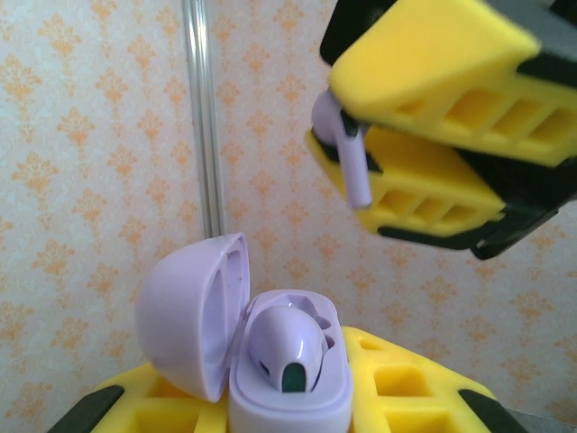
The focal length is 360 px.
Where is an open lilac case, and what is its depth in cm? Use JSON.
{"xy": [288, 397], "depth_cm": 5.2}
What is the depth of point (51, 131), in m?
0.494
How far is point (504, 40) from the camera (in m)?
0.069
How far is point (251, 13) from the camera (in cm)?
66.8
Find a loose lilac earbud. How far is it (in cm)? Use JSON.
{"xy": [347, 149], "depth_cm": 8.3}
